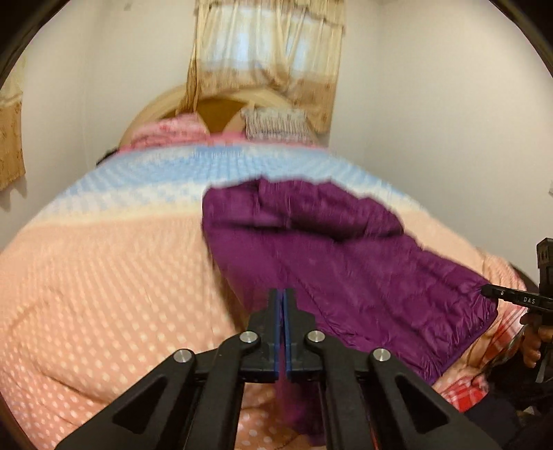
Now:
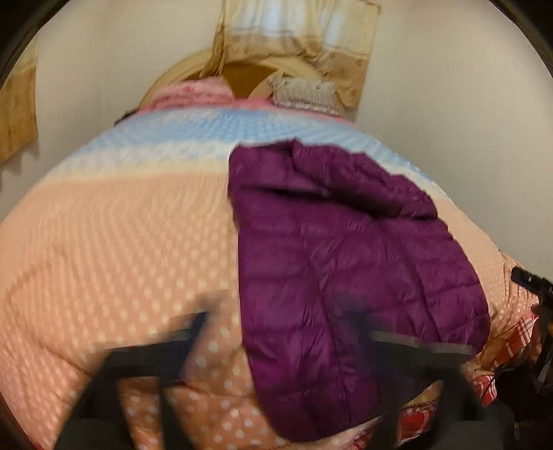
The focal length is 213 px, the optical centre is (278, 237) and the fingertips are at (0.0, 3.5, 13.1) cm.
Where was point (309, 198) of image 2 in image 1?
[275, 230]
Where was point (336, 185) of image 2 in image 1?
[297, 217]
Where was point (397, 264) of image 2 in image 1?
[358, 284]
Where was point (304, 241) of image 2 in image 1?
[273, 271]
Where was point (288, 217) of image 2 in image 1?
[257, 250]
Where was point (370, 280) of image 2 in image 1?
[333, 302]
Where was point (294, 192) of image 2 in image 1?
[260, 227]
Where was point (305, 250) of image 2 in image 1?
[274, 280]
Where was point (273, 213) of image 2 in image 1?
[243, 247]
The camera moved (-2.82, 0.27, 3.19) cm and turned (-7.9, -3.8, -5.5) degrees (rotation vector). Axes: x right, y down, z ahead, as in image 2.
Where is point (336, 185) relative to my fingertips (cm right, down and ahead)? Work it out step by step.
Match in image 1: (297, 217)
Lens distortion: too large to triangulate
Estimated depth ≈ 32.9 cm
Right of the camera ≈ 9.3 cm
Down from the camera ≈ -8.5 cm
Offset = (right, down, depth) − fingertips = (9.3, -8.5, 32.9) − (0.0, 3.5, 13.1) = (9.3, -12.0, 19.8) cm
Between the fingers? no
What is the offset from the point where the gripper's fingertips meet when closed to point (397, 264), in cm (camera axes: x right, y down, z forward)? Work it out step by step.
Match in image 1: (358, 284)
Lens distortion: too large to triangulate
Estimated depth ≈ 24.8 cm
Right of the camera ≈ 15.6 cm
Down from the camera ≈ 3.6 cm
Offset = (right, down, depth) − fingertips = (15.6, 3.6, 24.8) − (0.0, 3.5, 13.1) = (15.6, 0.1, 11.7) cm
Between the fingers? no
